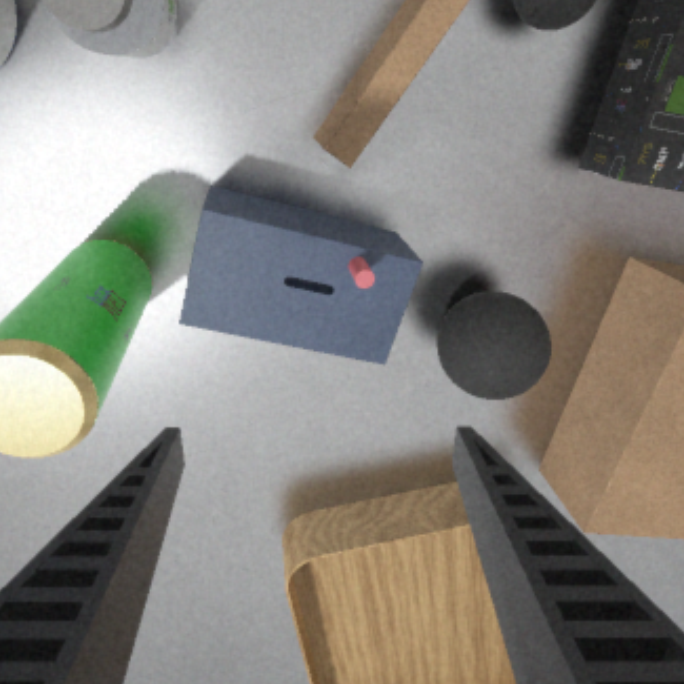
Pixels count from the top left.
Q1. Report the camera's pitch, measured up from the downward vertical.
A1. Approx. 29°.

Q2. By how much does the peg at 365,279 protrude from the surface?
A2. Approx. 20 mm.

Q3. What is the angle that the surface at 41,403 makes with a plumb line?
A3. Approx. 90°.

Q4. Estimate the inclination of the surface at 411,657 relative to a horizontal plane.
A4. Approx. 0°.

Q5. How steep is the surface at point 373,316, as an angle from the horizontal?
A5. Approx. 0°.

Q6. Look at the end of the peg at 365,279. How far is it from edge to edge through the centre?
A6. Approx. 9 mm.

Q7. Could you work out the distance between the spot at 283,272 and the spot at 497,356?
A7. Approx. 129 mm.

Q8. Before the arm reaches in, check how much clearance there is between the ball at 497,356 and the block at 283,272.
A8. Approx. 38 mm.

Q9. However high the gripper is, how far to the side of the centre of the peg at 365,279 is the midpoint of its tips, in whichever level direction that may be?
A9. Approx. 37 mm.

